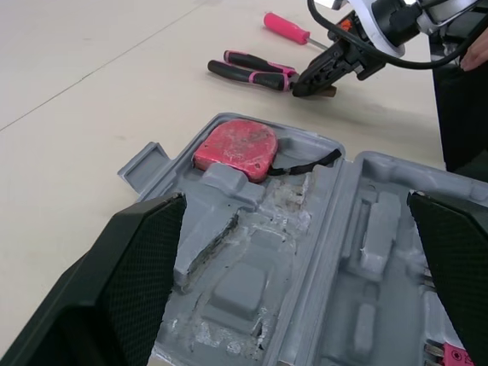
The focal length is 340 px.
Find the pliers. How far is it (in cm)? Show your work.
Position in the image: (258, 72)
Opposite edges: (212, 60), (297, 80)
Size in the image = √((297 − 212)² + (80 − 60)²) = 87 px
Real size ≈ 10.6 cm
Depth = focal length × real size ÷ size in the image = 340 × 10.6 ÷ 87 = 41.4 cm
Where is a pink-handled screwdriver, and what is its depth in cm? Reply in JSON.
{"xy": [275, 23], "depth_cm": 51.7}
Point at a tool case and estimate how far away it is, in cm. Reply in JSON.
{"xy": [321, 273], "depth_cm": 19.5}
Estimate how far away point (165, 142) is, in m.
0.312
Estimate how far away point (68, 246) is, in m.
0.224
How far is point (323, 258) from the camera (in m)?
0.202
